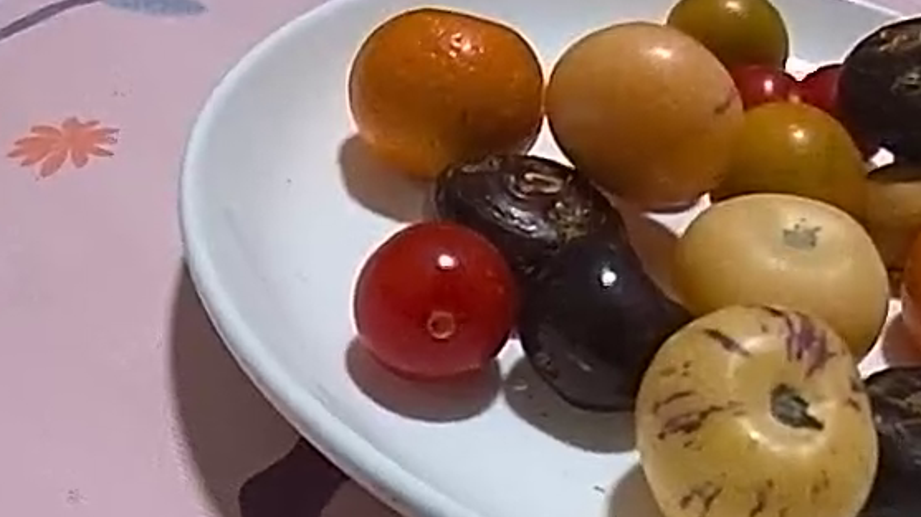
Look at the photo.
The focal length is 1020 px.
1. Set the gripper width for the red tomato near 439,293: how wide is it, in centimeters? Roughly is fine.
3
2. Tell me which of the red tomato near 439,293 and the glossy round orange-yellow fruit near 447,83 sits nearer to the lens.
red tomato
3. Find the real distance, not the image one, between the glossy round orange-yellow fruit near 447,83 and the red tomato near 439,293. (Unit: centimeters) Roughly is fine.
7
